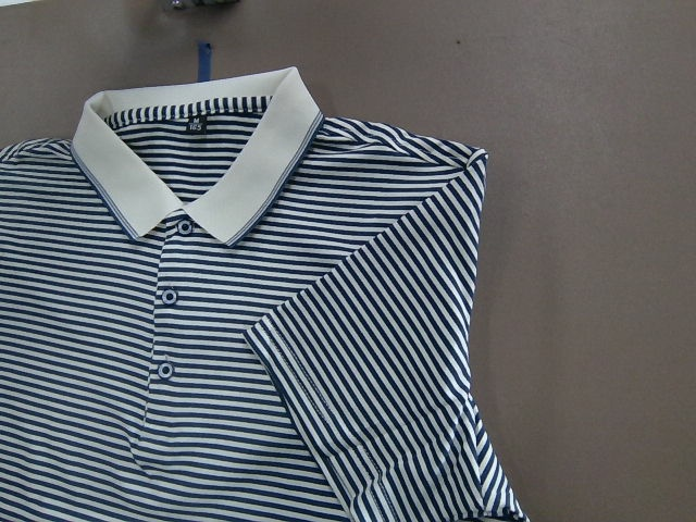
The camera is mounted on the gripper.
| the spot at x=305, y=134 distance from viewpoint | 0.341 m. |
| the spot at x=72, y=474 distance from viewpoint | 0.339 m. |
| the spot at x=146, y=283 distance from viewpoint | 0.353 m. |
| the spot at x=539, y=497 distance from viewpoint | 0.289 m. |
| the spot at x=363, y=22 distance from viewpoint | 0.357 m. |
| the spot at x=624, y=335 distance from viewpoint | 0.294 m. |
